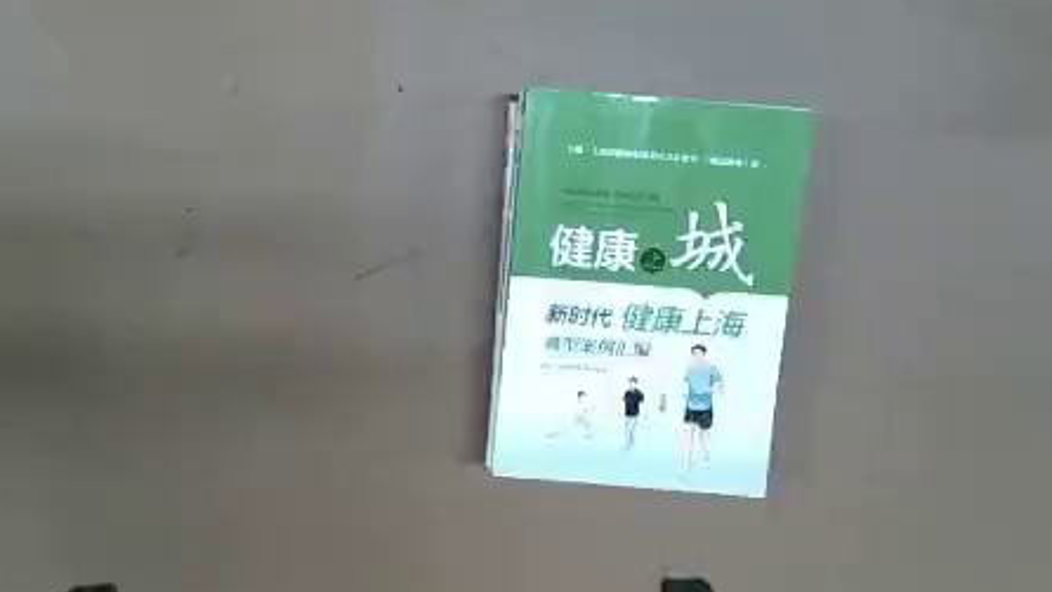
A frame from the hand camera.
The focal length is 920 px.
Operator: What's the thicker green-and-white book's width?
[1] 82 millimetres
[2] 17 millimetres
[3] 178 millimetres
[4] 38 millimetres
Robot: [3]
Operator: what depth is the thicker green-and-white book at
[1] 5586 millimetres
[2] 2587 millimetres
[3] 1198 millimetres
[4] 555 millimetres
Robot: [4]
